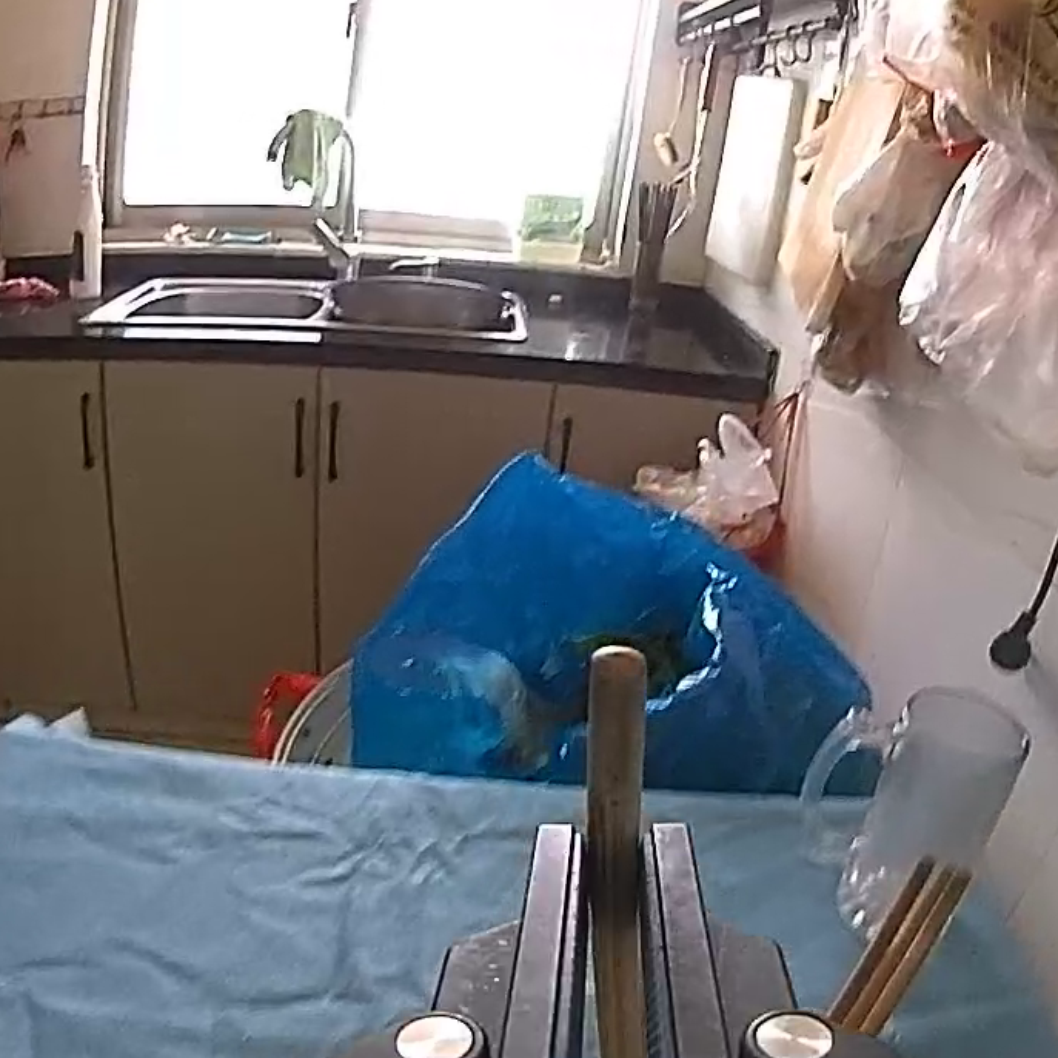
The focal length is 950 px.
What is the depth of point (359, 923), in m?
0.512
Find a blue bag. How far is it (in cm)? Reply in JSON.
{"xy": [472, 679], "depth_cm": 84.1}
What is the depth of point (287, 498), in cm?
147.4
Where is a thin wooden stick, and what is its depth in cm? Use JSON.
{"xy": [883, 937], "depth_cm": 34.0}
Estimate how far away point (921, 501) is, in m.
0.971
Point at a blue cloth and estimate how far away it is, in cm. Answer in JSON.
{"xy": [113, 923], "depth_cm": 46.8}
